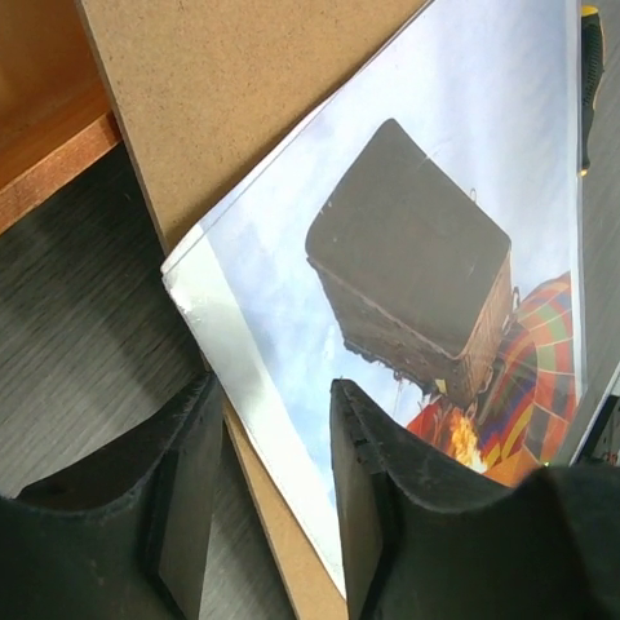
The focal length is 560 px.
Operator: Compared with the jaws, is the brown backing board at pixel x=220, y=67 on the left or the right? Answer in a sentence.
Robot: The brown backing board at pixel x=220, y=67 lies to the gripper's left.
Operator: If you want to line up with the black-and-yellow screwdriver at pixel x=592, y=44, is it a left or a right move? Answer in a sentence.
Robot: The black-and-yellow screwdriver at pixel x=592, y=44 lies to the gripper's right.
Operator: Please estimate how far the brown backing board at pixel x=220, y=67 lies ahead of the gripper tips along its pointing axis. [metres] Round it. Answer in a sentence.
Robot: Projected onto the approach axis, the distance from the fingertips to the brown backing board at pixel x=220, y=67 comes to 0.04 metres.
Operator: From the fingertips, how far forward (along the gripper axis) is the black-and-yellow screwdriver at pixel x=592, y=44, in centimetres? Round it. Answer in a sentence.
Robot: The forward offset of the black-and-yellow screwdriver at pixel x=592, y=44 from the gripper's fingertips along the gripper's axis is 25 centimetres.
